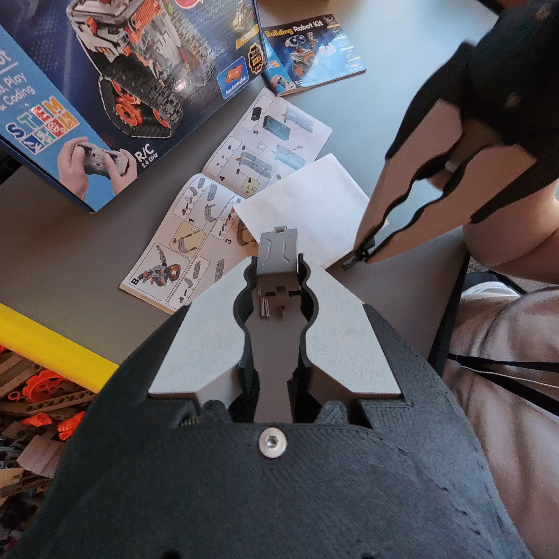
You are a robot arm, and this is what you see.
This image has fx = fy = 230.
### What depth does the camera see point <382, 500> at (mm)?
42 millimeters

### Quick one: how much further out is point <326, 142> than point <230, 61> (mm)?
74 millimeters

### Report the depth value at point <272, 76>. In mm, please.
368 millimeters

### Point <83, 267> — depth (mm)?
274 millimeters

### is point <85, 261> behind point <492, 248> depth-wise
No

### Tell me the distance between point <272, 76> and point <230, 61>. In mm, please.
98 millimeters

